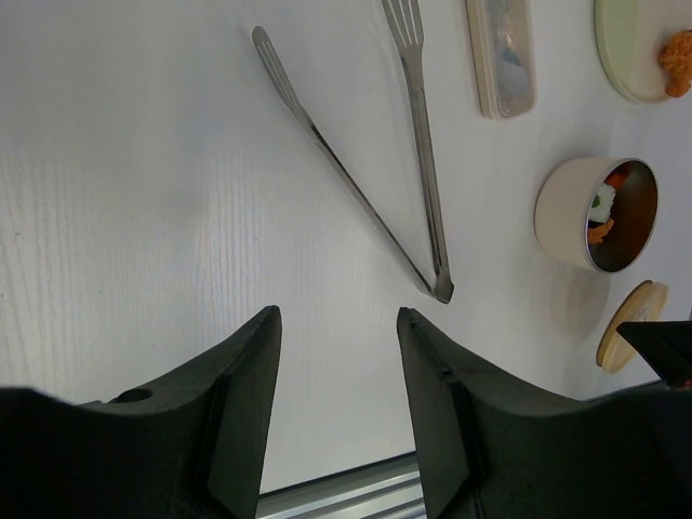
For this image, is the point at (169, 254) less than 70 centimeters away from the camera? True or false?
true
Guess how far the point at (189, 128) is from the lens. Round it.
Approximately 28 centimeters.
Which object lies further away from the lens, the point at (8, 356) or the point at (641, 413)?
The point at (8, 356), by depth.
